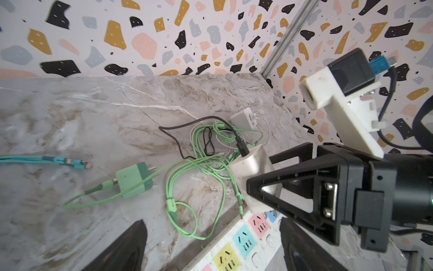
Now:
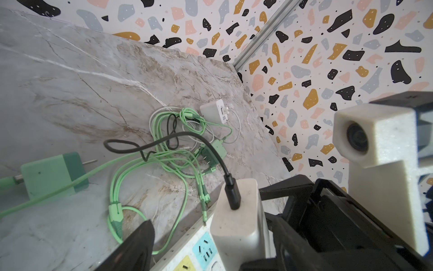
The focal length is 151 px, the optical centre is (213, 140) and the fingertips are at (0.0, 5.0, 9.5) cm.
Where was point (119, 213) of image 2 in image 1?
[174, 206]
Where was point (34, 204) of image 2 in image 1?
[123, 195]
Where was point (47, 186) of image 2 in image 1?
[129, 184]
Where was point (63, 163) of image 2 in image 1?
[137, 169]
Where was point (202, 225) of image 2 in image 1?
[239, 219]
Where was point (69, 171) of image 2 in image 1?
[141, 174]
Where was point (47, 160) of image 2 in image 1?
[128, 168]
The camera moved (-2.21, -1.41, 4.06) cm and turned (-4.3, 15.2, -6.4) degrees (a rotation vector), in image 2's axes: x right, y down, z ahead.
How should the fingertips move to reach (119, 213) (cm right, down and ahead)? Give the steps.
Match in image 1: (174, 206)
Lens distortion: small
With the camera's turn undone = (174, 206) rotated by (4.3, -15.2, 6.4) degrees = (121, 192)
Disparity in y = 192 − 213 = -21 px
Pixels from centre = 192 − 140 = 52 px
Depth = (focal length × move down − pixels from centre × move ahead) ÷ disparity = (151 × (-1.41) − 52 × 4.06) ÷ (-21) = (-212.91 − 211.12) ÷ (-21) = -424.03 ÷ (-21) = 20.2 cm
Right of the camera ≈ -12.6 cm
Down from the camera ≈ 9.1 cm
From the fingertips = (right, down, depth) − fingertips = (-12.6, 9.1, 20.2) − (0.0, 5.0, 9.5) = (-12.6, 4.1, 10.7) cm
Between the fingers? no
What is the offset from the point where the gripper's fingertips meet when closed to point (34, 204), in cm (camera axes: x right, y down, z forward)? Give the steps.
Match in image 1: (123, 195)
Lens distortion: small
With the camera's turn undone = (123, 195) rotated by (4.3, -15.2, 6.4) degrees = (53, 179)
Disparity in y = 179 − 204 = -25 px
Pixels from centre = 179 − 140 = 39 px
Depth = (focal length × move down − pixels from centre × move ahead) ÷ disparity = (151 × (-1.41) − 39 × 4.06) ÷ (-25) = (-212.91 − 158.34) ÷ (-25) = -371.25 ÷ (-25) = 14.8 cm
Right of the camera ≈ -17.6 cm
Down from the camera ≈ 5.8 cm
From the fingertips = (right, down, depth) − fingertips = (-17.6, 5.8, 14.8) − (0.0, 5.0, 9.5) = (-17.6, 0.8, 5.3) cm
Between the fingers? no
